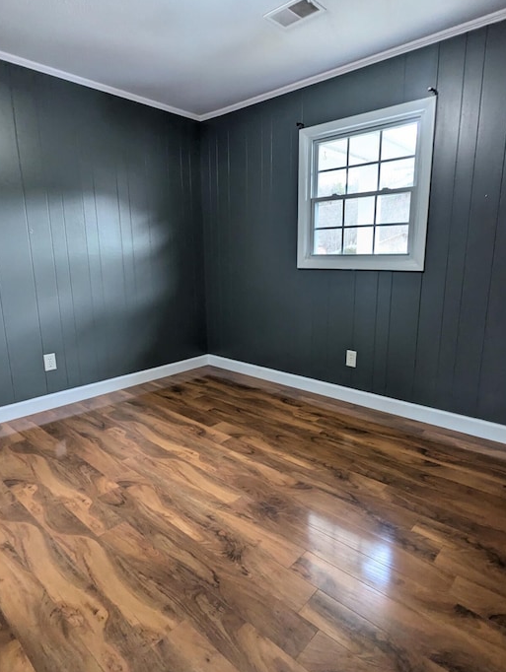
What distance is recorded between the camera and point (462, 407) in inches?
97.7

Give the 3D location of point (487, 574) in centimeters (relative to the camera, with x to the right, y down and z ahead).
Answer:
(88, 89, 138)

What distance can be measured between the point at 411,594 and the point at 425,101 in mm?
2667

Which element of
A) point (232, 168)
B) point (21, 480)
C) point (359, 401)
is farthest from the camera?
point (232, 168)

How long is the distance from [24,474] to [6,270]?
4.75ft

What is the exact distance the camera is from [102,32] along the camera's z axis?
7.46ft

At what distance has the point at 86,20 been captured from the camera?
2157 millimetres

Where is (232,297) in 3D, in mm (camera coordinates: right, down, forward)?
(-204, -394, 3813)

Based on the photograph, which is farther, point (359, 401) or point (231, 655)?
point (359, 401)

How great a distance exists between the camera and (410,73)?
241 cm

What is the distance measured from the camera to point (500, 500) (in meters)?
1.80

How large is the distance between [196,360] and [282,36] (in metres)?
2.86

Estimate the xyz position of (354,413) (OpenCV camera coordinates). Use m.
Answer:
(0.78, 0.59, 2.83)

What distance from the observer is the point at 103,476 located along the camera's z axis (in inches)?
81.8

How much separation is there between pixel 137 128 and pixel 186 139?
1.73ft

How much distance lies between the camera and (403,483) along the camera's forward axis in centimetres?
196

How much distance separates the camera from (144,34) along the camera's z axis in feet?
7.55

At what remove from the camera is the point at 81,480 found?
2.04m

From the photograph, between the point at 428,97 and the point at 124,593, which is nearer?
the point at 124,593

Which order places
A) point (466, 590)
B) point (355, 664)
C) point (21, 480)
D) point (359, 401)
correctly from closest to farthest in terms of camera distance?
point (355, 664)
point (466, 590)
point (21, 480)
point (359, 401)

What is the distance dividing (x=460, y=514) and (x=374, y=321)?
4.75ft

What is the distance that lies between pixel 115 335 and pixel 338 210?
7.13 ft
